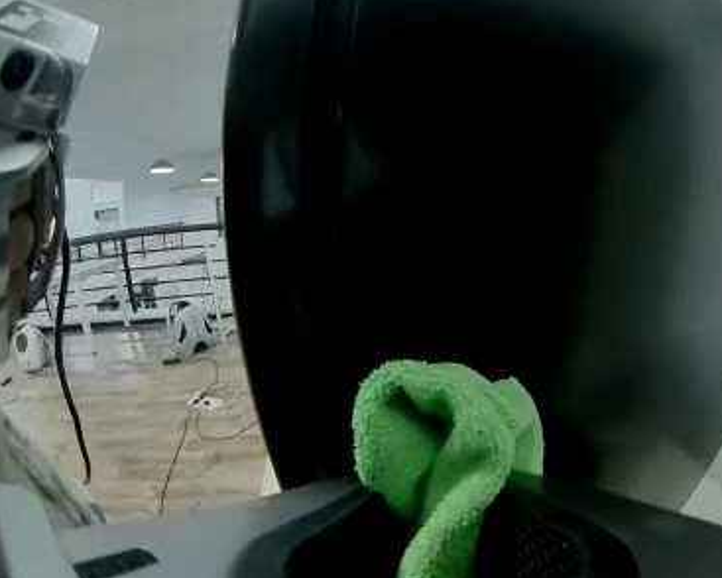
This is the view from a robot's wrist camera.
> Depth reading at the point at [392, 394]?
8.3 cm
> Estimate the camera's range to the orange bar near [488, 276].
I don't see the orange bar anywhere in the frame.
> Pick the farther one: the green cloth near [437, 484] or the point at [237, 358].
the point at [237, 358]
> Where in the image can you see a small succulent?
I can't tell, because I don't see any small succulent.
